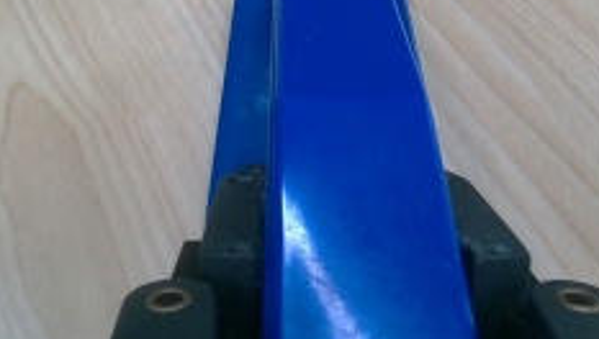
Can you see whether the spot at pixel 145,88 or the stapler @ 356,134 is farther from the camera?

The spot at pixel 145,88.

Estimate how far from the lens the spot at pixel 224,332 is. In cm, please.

7.6 cm.

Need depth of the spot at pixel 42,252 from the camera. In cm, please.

13.3 cm.

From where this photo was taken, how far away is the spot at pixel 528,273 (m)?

0.075 m.

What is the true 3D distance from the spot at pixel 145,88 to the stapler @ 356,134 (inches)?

3.4 in.

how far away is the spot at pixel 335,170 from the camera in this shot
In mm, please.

84 mm.

